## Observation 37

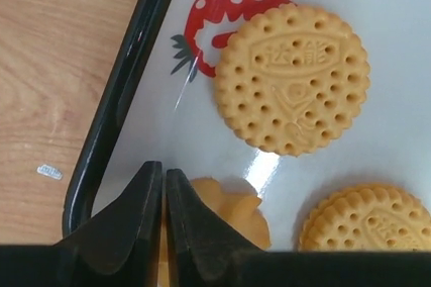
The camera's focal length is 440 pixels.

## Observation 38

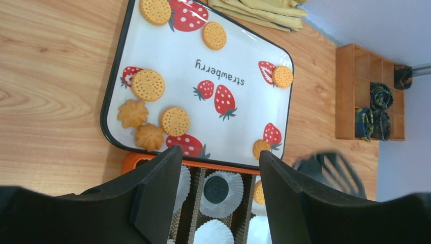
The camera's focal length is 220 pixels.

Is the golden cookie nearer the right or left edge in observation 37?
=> right
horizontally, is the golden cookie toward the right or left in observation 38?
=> left
